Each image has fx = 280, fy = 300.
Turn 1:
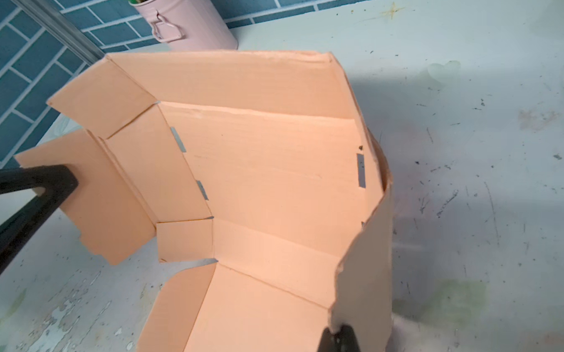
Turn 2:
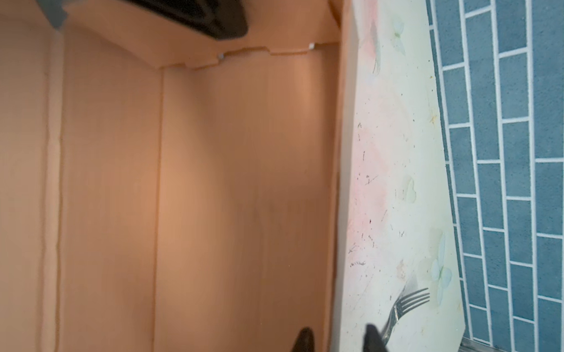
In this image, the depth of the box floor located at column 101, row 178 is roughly 15 cm.
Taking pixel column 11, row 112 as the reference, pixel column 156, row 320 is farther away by 3 cm.
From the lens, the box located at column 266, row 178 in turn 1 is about 20 cm away.
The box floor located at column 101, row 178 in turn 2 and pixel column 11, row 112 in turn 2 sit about 4 cm from each other.
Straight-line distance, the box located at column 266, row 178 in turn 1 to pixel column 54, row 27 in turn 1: 75 cm.
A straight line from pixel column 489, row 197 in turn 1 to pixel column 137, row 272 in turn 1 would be 36 cm long.
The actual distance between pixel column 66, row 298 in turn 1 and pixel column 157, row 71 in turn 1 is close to 32 cm.
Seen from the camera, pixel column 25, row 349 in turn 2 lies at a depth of 13 cm.
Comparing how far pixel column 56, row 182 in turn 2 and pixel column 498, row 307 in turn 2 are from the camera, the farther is pixel column 498, row 307 in turn 2.
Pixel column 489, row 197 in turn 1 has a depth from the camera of 20 cm.
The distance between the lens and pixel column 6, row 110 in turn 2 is 13 cm.
